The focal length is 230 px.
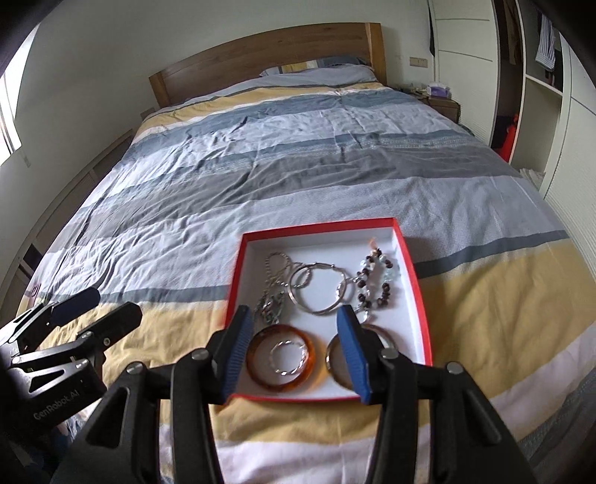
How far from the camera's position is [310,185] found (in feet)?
1.355

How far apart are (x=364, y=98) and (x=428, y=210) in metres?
0.844

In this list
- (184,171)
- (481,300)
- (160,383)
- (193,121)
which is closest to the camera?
(160,383)

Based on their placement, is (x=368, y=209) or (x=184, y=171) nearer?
(x=368, y=209)

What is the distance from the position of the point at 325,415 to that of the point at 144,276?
0.352 m

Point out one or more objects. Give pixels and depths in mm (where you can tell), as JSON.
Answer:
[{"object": "bead bracelet", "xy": [373, 279]}, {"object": "amber bangle", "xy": [283, 357]}, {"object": "bedside table", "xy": [443, 104], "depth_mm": 1120}, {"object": "large silver hoop", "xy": [322, 290]}, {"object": "silver chain", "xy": [274, 276]}, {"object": "brown bangle", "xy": [387, 341]}]

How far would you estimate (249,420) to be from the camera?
18.0cm

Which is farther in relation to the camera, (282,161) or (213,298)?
(282,161)

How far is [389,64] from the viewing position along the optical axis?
1.237m

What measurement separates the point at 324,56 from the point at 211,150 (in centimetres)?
130.5

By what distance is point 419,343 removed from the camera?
0.195 m

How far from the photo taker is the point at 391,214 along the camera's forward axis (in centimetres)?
32.4

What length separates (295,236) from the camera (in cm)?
30.5

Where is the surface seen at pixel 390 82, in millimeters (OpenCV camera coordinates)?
(775, -1363, 1360)

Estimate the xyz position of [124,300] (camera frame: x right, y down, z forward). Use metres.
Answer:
(-0.297, 0.087, 0.311)

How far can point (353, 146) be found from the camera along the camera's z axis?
0.500m

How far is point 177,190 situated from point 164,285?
299 mm

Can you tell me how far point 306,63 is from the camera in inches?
47.78
